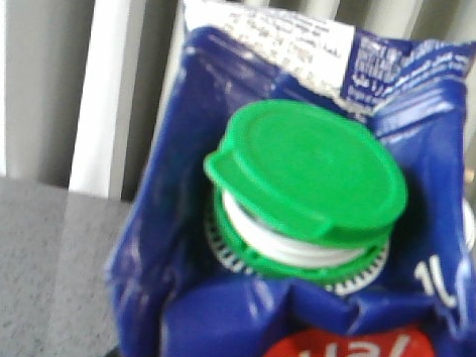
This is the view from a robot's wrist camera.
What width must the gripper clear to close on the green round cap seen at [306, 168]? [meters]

roughly 0.028 m

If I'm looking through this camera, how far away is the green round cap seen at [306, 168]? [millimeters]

Around 73 mm.

